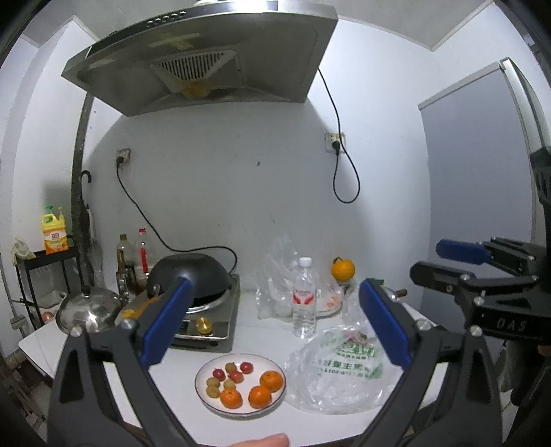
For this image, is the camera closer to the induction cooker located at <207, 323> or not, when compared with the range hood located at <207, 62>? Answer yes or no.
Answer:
Yes
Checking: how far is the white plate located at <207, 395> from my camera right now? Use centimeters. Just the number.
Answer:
28.2
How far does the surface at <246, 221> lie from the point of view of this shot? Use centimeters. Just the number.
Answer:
85.9
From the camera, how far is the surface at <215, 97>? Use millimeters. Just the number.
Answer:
800
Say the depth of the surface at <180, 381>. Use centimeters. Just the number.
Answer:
32.2
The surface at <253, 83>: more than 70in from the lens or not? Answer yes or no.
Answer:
No
